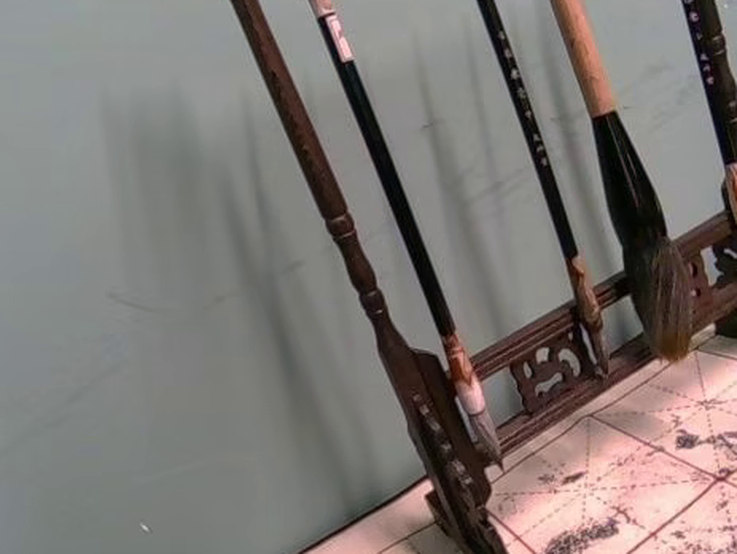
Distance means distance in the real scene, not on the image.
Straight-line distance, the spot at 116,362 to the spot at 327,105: 19 cm.
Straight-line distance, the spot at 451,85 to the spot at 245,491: 29 cm.
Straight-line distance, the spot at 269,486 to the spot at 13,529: 14 cm.
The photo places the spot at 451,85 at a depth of 41 cm.
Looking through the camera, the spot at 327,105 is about 38 cm away.
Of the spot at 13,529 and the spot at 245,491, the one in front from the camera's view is the spot at 13,529.
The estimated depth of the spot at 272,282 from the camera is 38 cm.
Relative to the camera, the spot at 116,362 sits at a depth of 35 cm.
